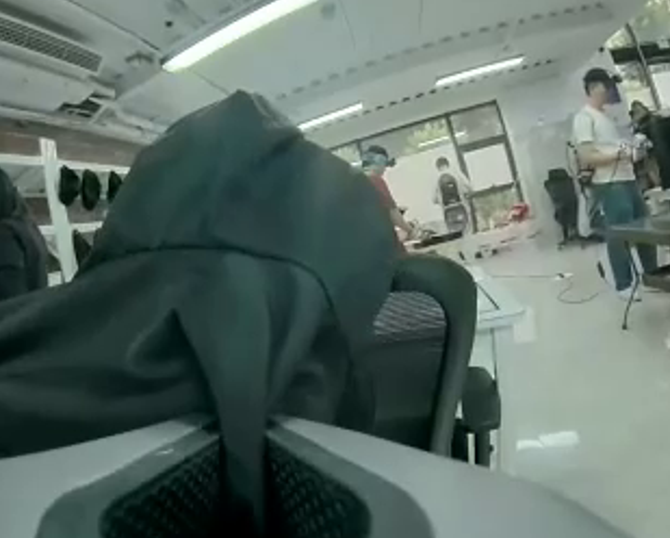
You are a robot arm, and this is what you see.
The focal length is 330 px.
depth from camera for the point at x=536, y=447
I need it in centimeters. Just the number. 153.8
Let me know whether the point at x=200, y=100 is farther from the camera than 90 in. Yes.
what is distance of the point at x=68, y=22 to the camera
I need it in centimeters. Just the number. 146.2
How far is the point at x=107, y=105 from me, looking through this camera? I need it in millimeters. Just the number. 2217
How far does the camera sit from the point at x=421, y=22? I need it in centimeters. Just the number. 313.3
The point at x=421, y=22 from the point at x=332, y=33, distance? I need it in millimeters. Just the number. 1040
